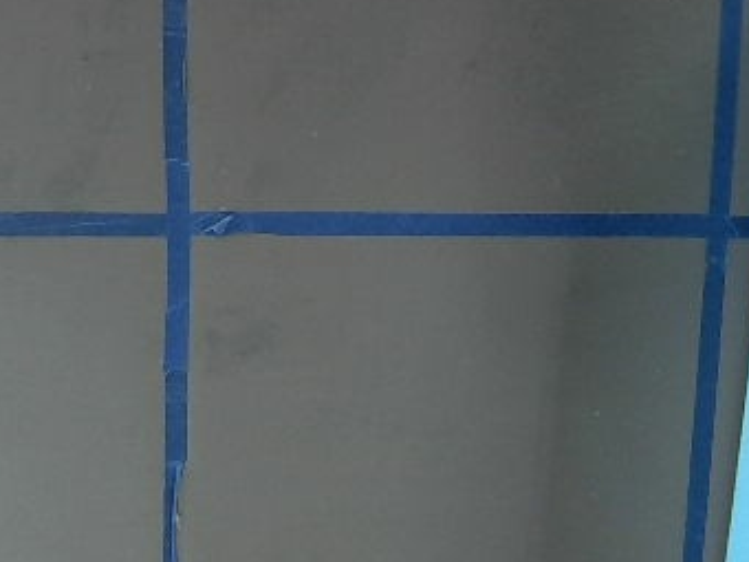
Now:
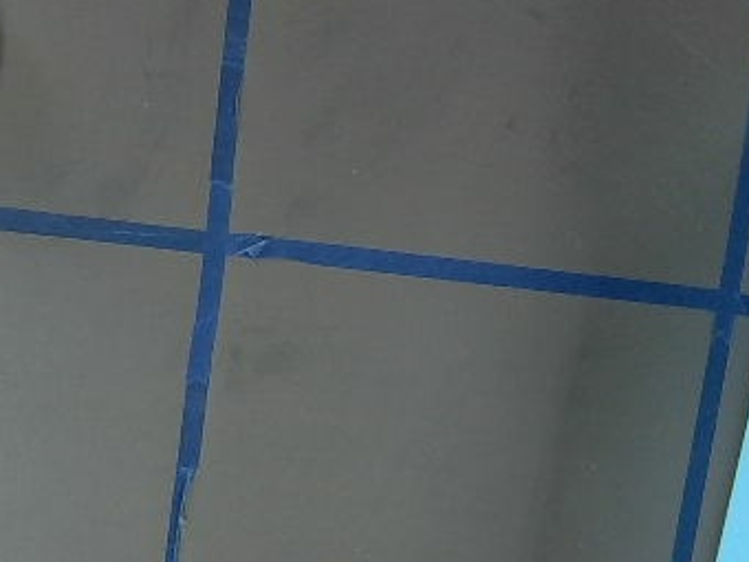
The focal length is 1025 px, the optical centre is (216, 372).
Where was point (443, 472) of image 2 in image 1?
[442, 436]
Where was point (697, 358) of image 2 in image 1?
[692, 287]
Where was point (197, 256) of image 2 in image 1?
[160, 240]
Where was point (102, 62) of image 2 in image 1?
[37, 48]
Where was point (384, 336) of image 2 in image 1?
[365, 301]
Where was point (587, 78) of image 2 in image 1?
[547, 7]
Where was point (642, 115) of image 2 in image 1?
[608, 40]
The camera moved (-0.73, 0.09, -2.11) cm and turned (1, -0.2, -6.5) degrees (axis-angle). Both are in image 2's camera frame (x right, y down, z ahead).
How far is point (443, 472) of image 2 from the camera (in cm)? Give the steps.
In image 1: (442, 436)
Lens distortion: small
With the camera's turn undone = (442, 436) rotated by (-1, 0.2, 6.5) degrees = (436, 479)
Shift in x = 436 - 443 = -7 px, too small to triangulate
Depth by eye ~ 47.4 cm
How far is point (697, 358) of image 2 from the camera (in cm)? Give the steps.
In image 1: (692, 287)
Lens distortion: small
With the camera's turn undone = (692, 287) rotated by (-1, 0.2, 6.5) degrees = (702, 359)
Shift in x = 702 - 697 = 5 px, too small to triangulate
Depth by eye ~ 47.4 cm
